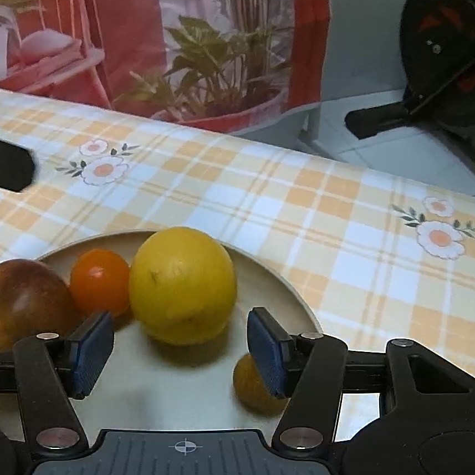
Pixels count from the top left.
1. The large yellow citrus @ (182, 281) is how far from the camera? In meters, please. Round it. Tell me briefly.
From where the picture was taken, the large yellow citrus @ (182, 281) is about 0.18 meters away.
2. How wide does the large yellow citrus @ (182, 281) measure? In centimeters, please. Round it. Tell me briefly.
From the image, the width of the large yellow citrus @ (182, 281) is estimated at 5 centimeters.
